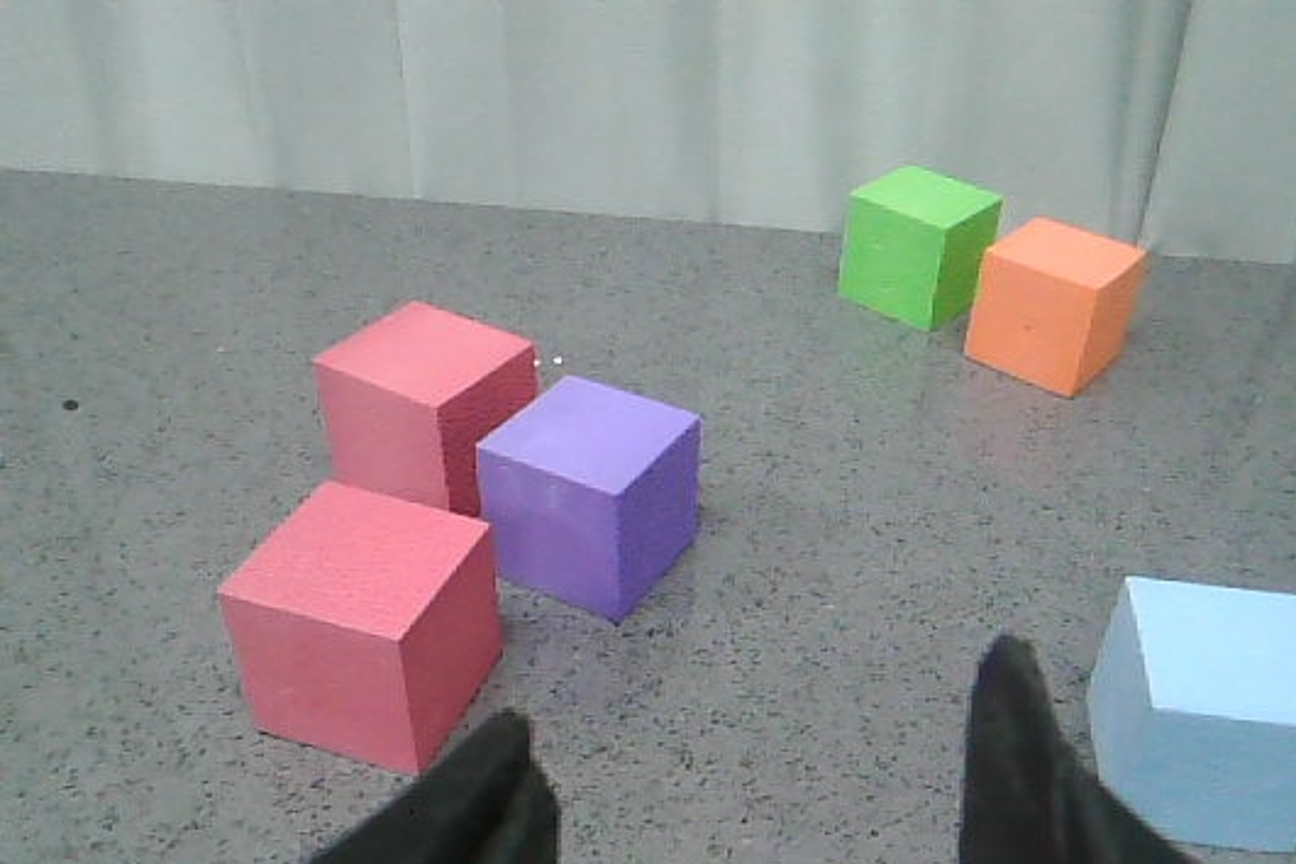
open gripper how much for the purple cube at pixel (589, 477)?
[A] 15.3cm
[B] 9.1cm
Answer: [B]
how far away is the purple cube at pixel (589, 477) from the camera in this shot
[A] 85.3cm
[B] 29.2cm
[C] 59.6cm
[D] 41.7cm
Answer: [D]
